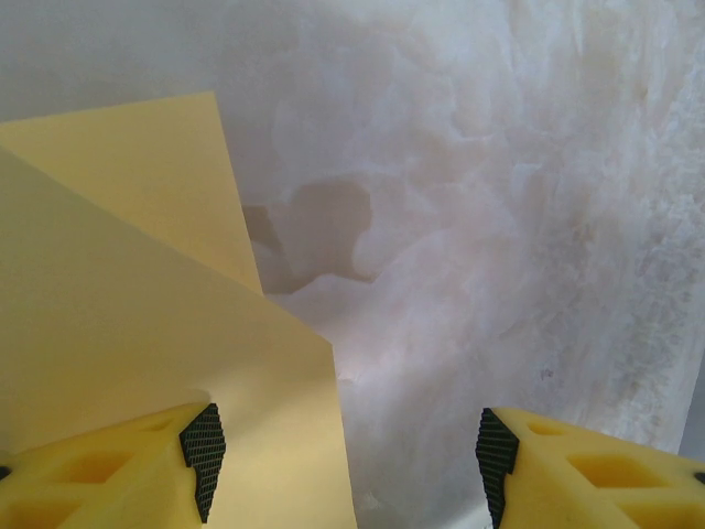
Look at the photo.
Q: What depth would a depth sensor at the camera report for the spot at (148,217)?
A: ~76 mm
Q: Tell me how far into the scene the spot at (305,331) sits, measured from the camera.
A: ~106 mm
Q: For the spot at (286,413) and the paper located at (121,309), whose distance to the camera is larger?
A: The spot at (286,413)
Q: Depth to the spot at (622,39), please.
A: ~196 mm
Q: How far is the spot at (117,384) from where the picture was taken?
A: ~76 mm
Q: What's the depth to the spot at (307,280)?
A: ~105 mm
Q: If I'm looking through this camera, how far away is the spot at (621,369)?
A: ~295 mm
